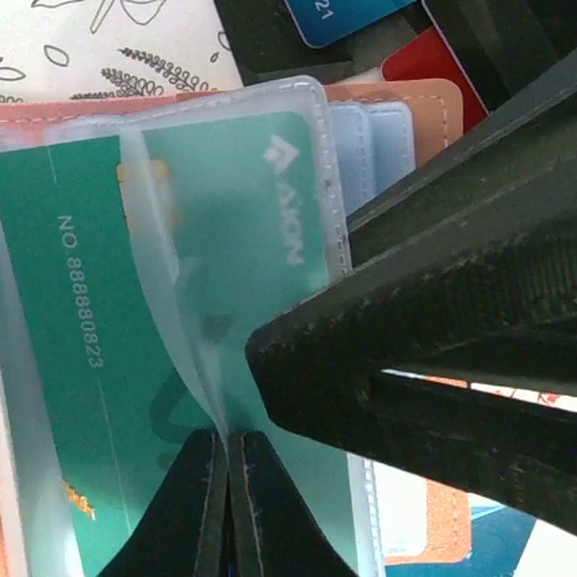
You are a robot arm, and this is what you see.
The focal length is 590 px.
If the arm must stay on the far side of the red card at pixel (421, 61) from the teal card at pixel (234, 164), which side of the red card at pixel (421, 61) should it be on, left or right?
right

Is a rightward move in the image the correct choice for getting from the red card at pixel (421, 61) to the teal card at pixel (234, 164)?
no

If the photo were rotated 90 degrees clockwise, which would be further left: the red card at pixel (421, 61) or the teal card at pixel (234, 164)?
the teal card

